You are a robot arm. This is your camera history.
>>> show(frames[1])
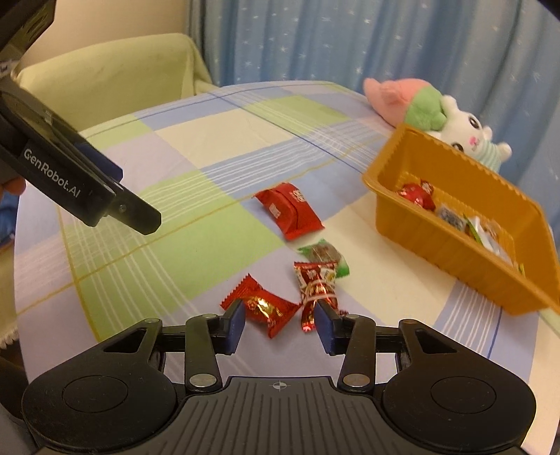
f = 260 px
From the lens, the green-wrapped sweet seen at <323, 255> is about 210 mm away.
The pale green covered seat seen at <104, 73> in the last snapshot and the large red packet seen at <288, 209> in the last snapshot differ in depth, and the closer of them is the large red packet.
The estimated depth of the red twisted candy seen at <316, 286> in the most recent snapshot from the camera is 184 mm.
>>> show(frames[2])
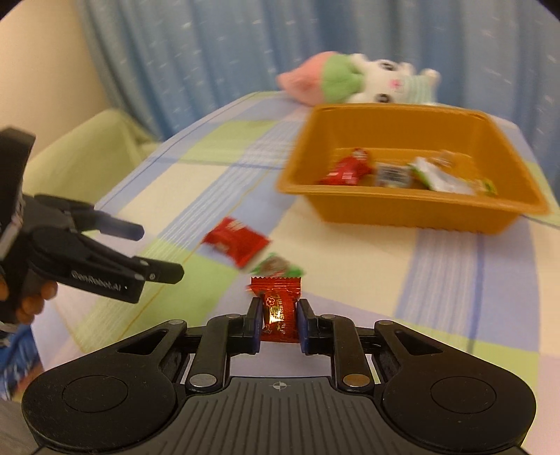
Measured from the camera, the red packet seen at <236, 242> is 258 mm away.
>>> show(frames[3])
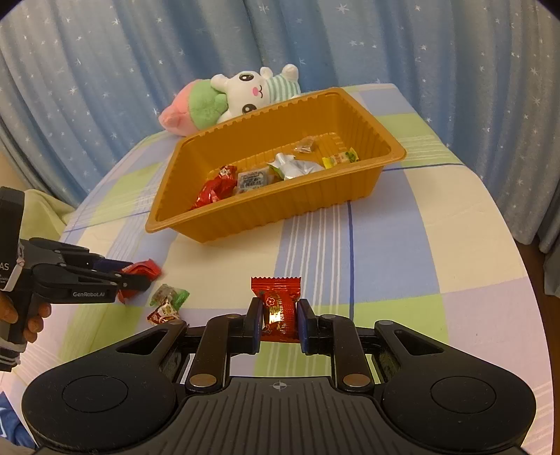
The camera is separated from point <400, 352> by 66 mm.
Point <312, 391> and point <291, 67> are 564 mm apart.
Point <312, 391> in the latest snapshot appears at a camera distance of 54 mm.
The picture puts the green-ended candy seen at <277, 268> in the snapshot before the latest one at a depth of 229 mm.
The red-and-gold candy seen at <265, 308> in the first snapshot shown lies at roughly 168 mm from the camera.
